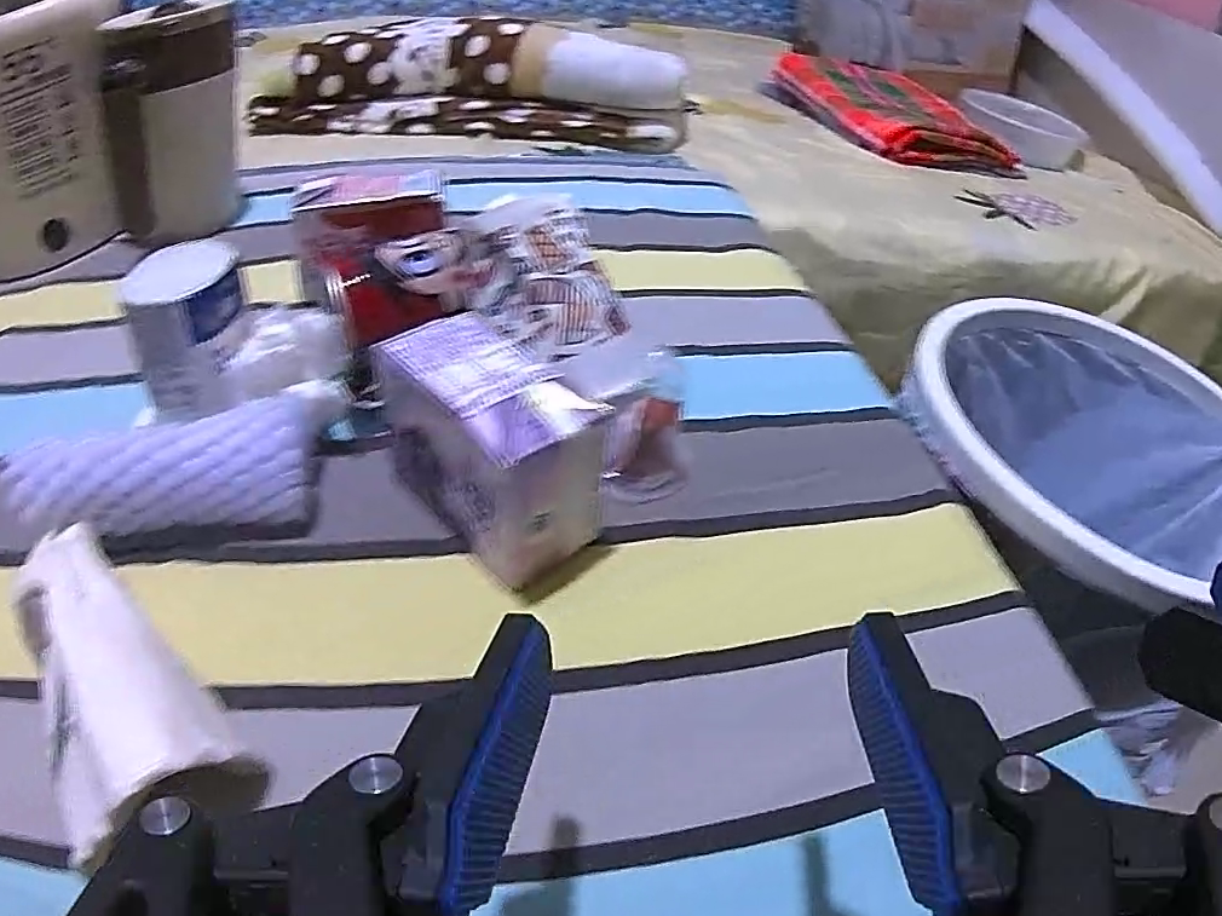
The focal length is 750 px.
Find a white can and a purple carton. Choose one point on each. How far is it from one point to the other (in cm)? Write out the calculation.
White can: at (179, 295), depth ≈ 19.9 cm
Purple carton: at (502, 448), depth ≈ 18.2 cm
Difference across the image ≈ 13.3 cm
Depth difference = 19.9 - 18.2 = 1.7 cm
Total distance = sqrt(difference across the image^2 + depth difference^2) = sqrt(13.3^2 + 1.7^2) = 13.4 cm
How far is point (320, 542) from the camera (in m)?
0.206
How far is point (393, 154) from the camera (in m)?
0.661
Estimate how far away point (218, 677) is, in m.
0.162
